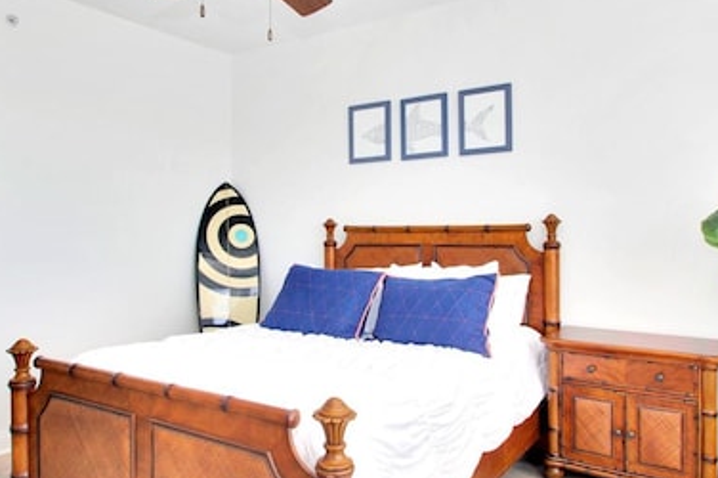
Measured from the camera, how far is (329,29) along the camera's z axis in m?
4.24

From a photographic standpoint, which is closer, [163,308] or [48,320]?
[48,320]

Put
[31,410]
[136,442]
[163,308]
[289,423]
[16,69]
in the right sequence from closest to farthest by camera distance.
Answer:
[289,423]
[136,442]
[31,410]
[16,69]
[163,308]

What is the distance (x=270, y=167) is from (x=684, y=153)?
2.97 metres

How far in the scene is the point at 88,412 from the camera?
2140 mm

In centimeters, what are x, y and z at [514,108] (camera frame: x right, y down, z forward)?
(97, -81, 350)

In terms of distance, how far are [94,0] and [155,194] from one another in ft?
4.44

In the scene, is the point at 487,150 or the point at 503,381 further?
the point at 487,150

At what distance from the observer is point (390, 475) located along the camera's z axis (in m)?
1.76

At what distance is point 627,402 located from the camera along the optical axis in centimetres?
269

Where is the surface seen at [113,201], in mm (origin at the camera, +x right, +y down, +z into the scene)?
(-1725, -262, 4045)

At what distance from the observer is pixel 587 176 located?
3253 millimetres

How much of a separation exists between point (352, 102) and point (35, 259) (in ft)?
7.73

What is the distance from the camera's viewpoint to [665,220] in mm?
3008

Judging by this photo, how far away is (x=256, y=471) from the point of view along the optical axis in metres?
1.66

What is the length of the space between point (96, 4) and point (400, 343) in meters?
3.01

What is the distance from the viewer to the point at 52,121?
3.71m

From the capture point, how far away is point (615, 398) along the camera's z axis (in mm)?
2721

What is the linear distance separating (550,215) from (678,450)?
4.51ft

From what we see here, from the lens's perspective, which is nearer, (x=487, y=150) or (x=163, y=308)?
(x=487, y=150)

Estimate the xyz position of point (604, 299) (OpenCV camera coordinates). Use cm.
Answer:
(140, 34, 319)

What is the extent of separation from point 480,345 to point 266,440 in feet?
4.49

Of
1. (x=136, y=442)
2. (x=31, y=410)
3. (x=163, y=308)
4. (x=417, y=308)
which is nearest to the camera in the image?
(x=136, y=442)
